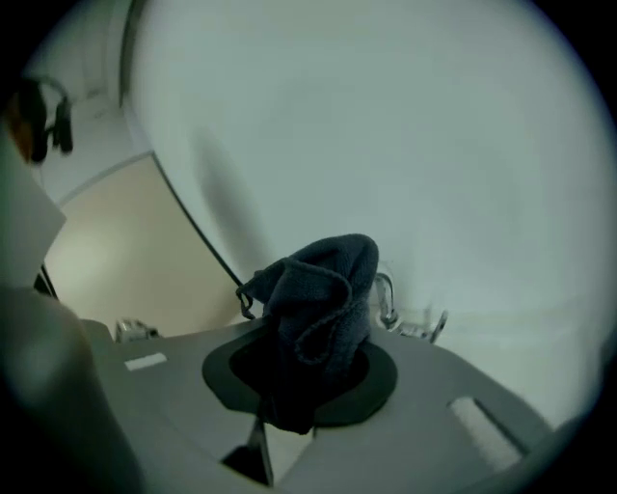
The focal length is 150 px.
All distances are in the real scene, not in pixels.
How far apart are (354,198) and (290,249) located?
0.207m

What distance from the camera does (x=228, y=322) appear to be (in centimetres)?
68.0

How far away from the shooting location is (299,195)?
0.252m

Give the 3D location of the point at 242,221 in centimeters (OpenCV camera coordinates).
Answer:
(-18.7, -6.7, 40.7)

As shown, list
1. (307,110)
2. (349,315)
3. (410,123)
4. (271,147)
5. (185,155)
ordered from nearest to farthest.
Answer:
1. (349,315)
2. (410,123)
3. (307,110)
4. (271,147)
5. (185,155)

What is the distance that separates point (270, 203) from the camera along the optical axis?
1.000ft

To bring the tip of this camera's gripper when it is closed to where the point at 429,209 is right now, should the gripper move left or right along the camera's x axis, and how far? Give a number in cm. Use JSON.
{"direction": "right", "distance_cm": 16.5}

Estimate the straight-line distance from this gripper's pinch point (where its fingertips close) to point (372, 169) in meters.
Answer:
0.186

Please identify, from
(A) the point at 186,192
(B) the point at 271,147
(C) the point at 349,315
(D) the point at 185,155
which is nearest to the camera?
(C) the point at 349,315

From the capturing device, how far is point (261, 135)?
216 mm

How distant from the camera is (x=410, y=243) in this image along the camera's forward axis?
0.190m

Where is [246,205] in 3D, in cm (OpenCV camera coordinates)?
(-15.5, -9.9, 35.5)

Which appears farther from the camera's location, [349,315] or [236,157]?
[236,157]

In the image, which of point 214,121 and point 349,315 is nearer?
point 349,315

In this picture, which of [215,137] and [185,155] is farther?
[185,155]

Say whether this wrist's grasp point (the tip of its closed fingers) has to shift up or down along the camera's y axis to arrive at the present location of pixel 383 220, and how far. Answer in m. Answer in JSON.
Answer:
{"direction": "up", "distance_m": 0.087}

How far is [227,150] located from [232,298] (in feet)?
2.377

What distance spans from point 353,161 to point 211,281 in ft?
2.686

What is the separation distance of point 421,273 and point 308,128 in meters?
0.284

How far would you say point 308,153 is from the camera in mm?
198

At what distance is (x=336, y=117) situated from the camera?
0.486 ft

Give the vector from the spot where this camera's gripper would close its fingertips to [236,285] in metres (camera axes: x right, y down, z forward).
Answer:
(-0.387, 0.181, 0.659)

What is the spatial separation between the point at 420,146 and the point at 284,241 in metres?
0.315

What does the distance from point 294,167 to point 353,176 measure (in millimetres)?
99

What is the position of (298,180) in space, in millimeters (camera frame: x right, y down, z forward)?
(-13, -108, 236)

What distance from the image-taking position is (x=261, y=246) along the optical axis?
427mm

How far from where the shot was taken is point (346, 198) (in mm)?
209
